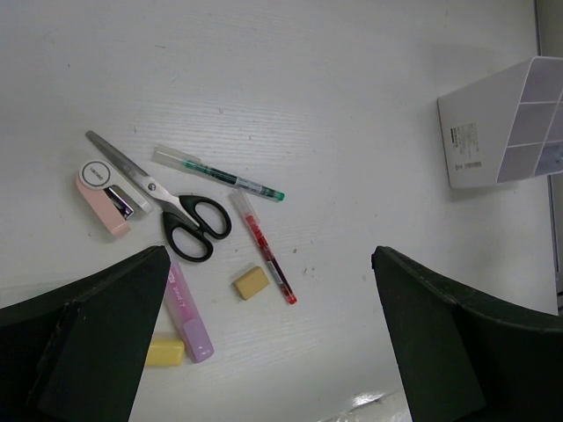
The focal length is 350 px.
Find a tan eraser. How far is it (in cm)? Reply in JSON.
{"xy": [252, 281], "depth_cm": 35.9}
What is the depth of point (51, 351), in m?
0.08
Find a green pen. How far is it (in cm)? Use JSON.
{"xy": [167, 156], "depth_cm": 32.9}
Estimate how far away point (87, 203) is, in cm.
30.1
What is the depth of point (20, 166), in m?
0.28
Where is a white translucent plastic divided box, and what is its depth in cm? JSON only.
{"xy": [501, 120], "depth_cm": 43.9}
